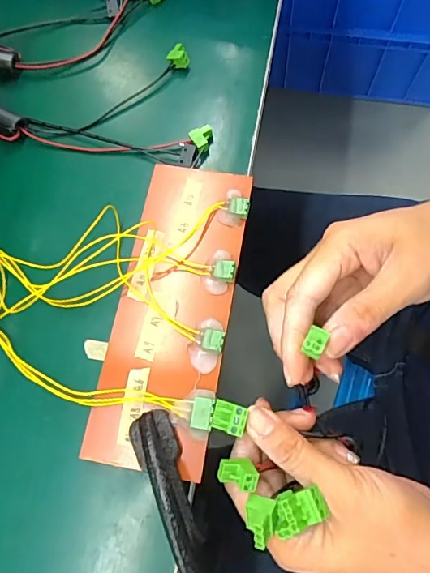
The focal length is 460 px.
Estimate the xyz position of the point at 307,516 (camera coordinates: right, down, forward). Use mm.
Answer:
(47, 113, 249)

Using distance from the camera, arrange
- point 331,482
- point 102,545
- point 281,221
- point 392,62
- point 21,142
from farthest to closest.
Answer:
point 392,62 > point 281,221 > point 21,142 > point 102,545 > point 331,482

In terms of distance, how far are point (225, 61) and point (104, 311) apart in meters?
0.227

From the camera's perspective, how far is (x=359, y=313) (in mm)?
255

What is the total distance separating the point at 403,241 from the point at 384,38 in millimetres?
914

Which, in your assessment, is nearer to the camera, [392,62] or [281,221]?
[281,221]

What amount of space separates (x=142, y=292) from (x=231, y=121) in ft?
0.496

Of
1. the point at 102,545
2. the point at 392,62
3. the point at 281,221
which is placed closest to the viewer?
the point at 102,545

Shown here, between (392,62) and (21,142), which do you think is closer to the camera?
(21,142)

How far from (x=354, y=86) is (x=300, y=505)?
1.123m

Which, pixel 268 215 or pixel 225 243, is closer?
pixel 225 243

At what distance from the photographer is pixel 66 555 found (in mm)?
282

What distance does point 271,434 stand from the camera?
0.272 meters

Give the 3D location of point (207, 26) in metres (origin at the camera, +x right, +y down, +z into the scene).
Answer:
(-0.007, -0.230, 0.376)

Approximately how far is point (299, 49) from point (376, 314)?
0.979 metres

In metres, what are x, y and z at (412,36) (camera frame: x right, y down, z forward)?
(0.433, -0.550, 0.939)

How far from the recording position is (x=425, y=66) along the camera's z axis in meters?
1.015

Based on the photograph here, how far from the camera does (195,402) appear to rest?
280 millimetres

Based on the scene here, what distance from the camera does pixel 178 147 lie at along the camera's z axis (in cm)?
33.4

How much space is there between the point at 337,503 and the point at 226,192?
0.196 metres

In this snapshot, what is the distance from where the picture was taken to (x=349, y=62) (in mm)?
1050

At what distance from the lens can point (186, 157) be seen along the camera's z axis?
332 millimetres

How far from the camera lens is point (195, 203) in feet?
1.044
